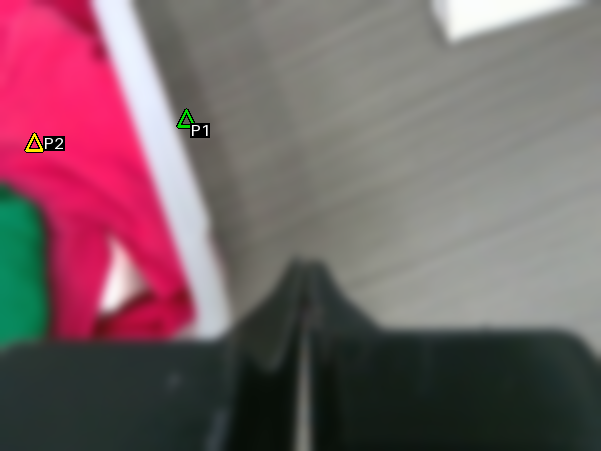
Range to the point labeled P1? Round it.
11 inches
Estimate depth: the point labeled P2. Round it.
8 inches
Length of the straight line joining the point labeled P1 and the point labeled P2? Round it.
4 inches
